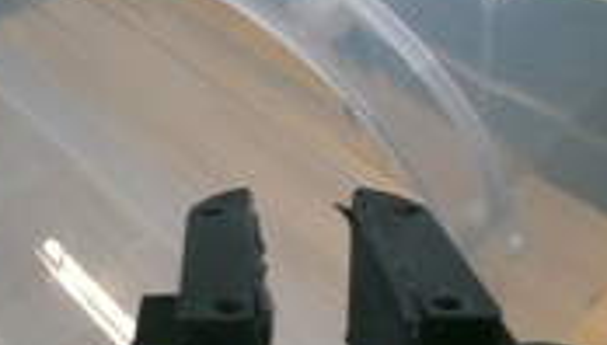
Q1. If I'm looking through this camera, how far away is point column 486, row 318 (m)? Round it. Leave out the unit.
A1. 0.08

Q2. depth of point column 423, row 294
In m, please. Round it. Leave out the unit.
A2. 0.08

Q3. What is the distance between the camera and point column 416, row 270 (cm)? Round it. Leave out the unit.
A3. 8

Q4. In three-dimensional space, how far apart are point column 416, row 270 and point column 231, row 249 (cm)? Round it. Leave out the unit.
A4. 2

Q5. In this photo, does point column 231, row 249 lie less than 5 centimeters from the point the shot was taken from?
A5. no

